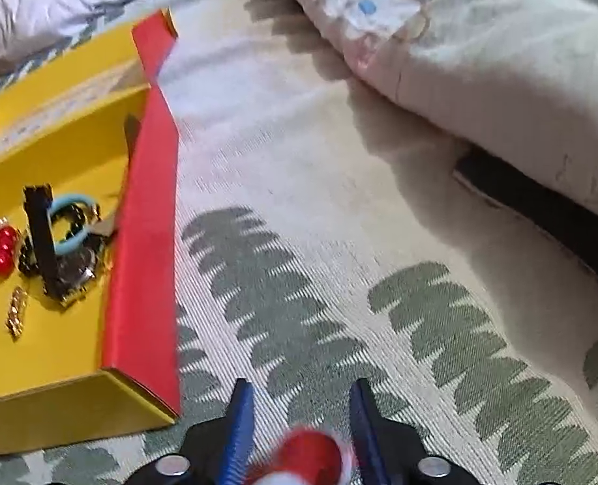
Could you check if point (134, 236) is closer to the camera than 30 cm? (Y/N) Y
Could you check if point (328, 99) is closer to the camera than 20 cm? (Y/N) N
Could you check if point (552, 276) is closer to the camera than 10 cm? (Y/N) N
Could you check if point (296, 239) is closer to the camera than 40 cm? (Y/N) Y
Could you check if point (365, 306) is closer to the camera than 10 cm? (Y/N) N
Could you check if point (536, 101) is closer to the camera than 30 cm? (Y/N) Y
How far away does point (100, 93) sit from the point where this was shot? ~34.2 cm
